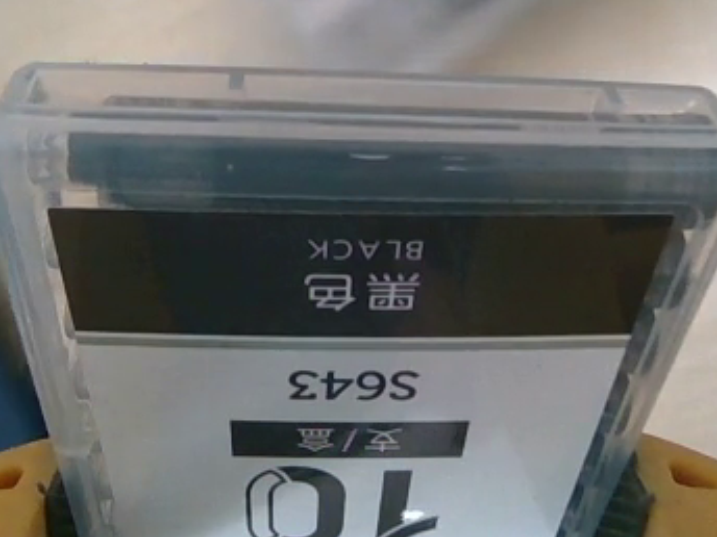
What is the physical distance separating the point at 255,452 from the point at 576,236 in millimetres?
35

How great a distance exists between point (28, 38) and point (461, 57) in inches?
3.72

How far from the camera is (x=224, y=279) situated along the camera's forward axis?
6.4cm

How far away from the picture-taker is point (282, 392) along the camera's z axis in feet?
0.235

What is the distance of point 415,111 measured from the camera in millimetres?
60

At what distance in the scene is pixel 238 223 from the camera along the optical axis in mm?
60

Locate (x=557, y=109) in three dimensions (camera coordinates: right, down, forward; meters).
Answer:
(0.015, -0.012, 0.062)

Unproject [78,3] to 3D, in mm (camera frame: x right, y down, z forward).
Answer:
(-59, -56, 165)

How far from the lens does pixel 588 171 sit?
5.9 cm

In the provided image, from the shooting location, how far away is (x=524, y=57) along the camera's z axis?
149mm

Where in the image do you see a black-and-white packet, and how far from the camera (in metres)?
(363,294), 0.065 metres

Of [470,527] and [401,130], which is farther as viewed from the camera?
[470,527]

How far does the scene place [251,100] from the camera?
0.059 m

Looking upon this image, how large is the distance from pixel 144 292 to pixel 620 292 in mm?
38

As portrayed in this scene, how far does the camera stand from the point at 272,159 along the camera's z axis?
0.187ft
